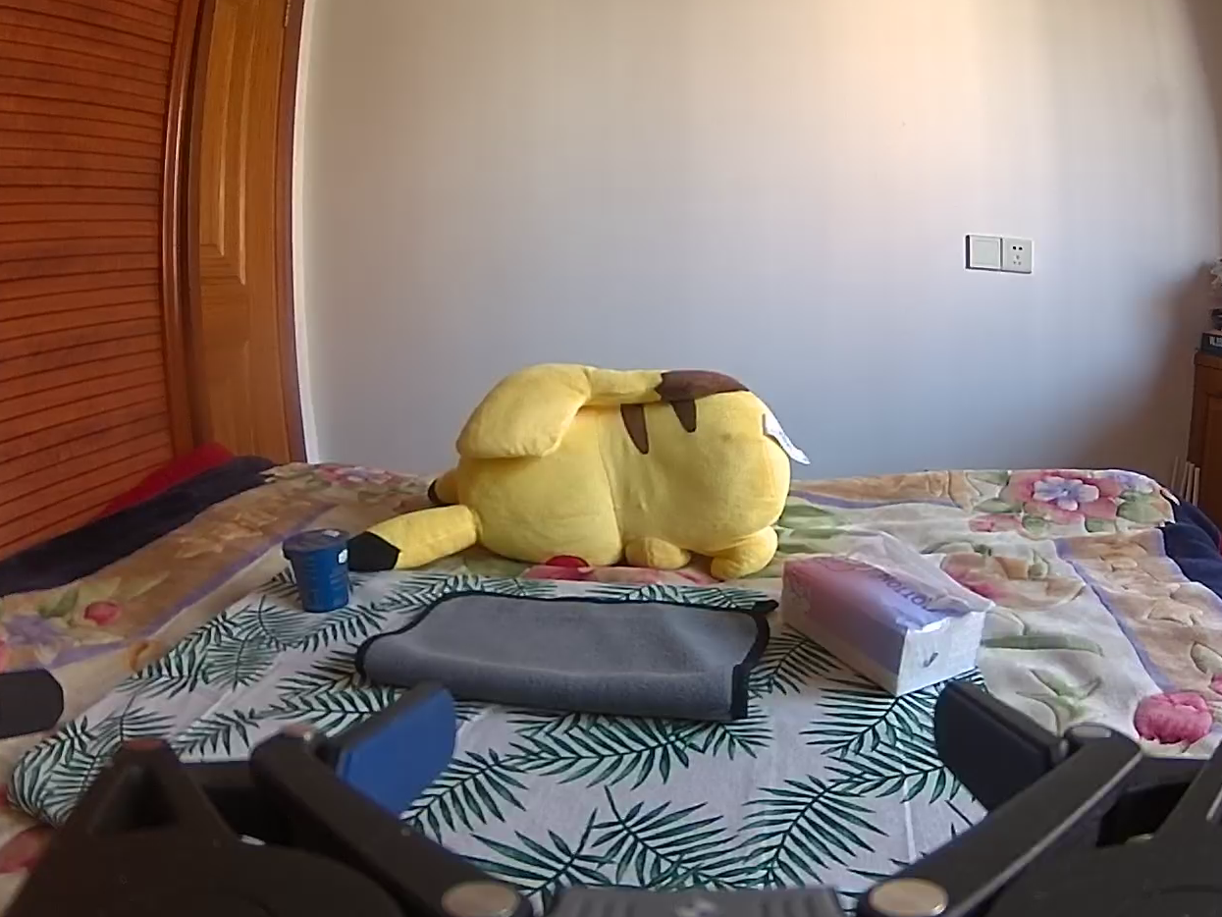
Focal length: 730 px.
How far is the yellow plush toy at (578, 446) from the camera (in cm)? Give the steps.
Real size: about 21.6 cm
Edge pixels: (576, 556), (581, 366)
Size in the image = sqrt((581 - 576)^2 + (556 - 366)^2) = 190 px
Distance from the camera = focal length * real size / size in the image = 730 * 21.6 / 190 = 83.0 cm
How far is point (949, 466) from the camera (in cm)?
177.8
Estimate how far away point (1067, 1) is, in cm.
136.9
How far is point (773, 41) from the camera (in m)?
1.532
